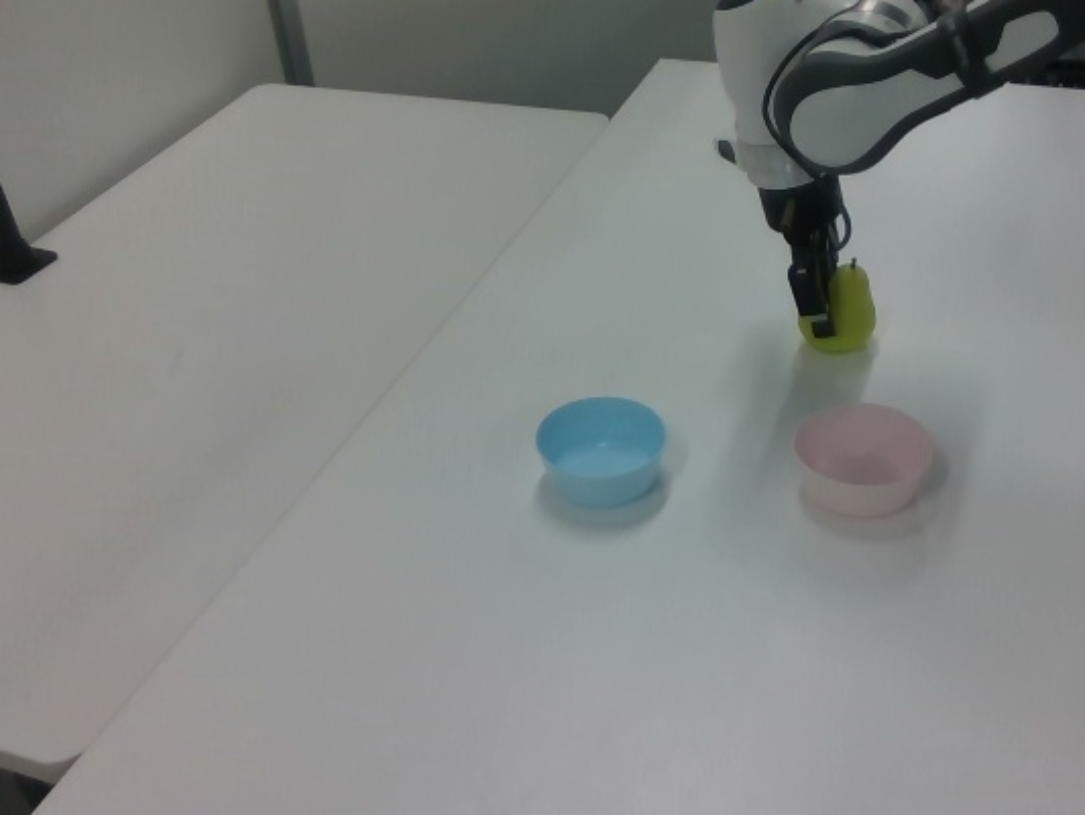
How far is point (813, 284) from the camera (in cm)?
115.0
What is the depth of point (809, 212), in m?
1.14
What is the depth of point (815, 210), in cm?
113.8
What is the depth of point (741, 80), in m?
1.06
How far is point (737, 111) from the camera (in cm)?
109.9
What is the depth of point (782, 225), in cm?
115.6
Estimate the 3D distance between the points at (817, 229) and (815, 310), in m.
0.08
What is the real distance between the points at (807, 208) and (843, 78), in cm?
20.4
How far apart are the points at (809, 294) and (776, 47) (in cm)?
23.7
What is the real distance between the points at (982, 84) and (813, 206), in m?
0.24
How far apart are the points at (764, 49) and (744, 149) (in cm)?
10.7
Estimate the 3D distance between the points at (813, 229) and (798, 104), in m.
0.20
